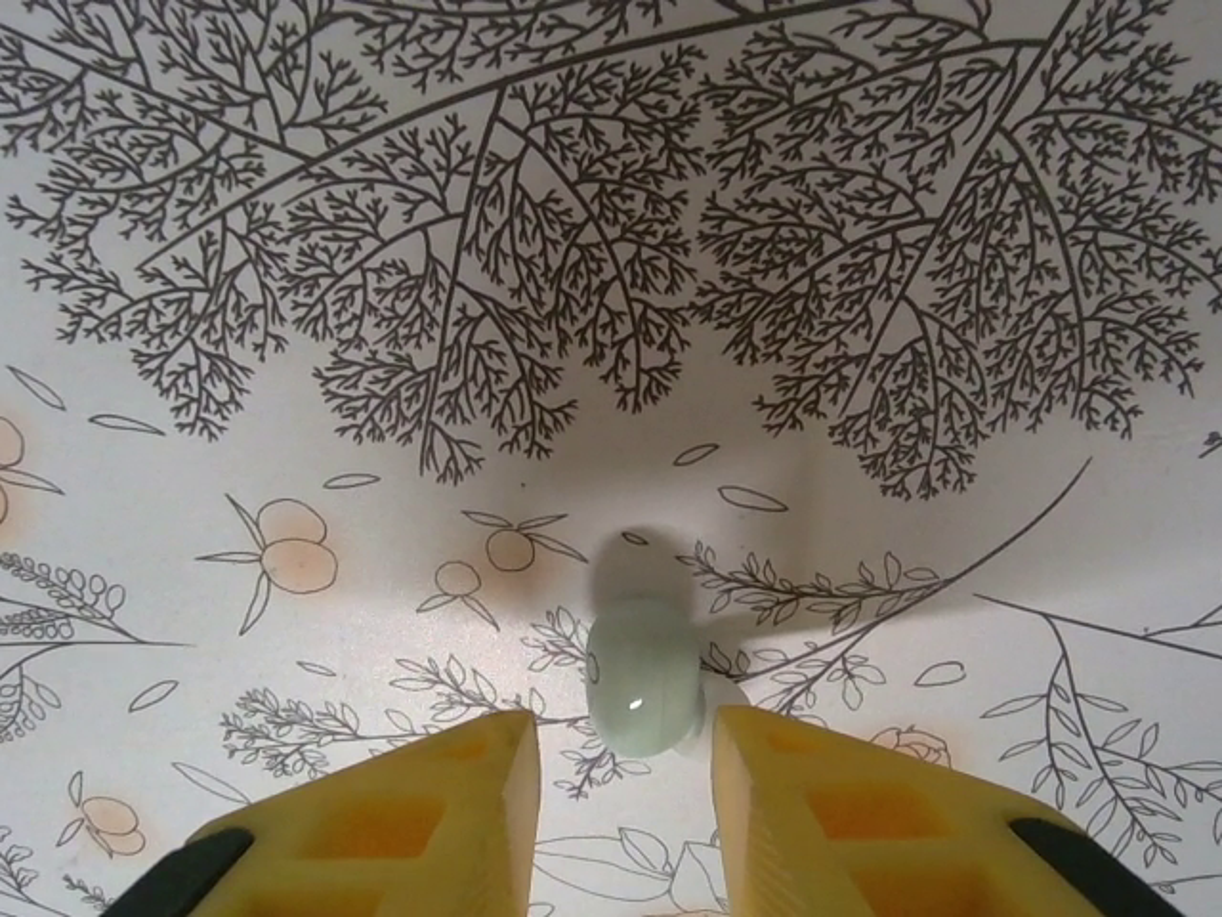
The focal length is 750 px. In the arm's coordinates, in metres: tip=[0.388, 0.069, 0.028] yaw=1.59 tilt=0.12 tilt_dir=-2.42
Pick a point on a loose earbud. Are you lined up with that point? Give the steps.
Loose earbud: pixel (644, 690)
Going straight down, the gripper lands at: (627, 728)
Offset right in the image ≈ 0.002 m
Offset up in the image ≈ 0.006 m
Image right, in the arm's axes = (cos(yaw), sin(yaw)) = (cos(1.59), sin(1.59)) = (-0.019, 1.000)
Image up, in the arm's axes = (-sin(yaw), cos(yaw)) = (-1.000, -0.019)
Move = offset right × image right + offset up × image up = 0.002 × (-0.019, 1.000) + 0.006 × (-1.000, -0.019) = (-0.006, 0.002) m
Goal = tip + move = (0.388, 0.069) + (-0.006, 0.002) = (0.382, 0.071) m
Distance to move = √((-0.006)² + 0.002²) = 0.006 m
Lined up (within 0.02 m)? 0.006 < 0.02, so yes
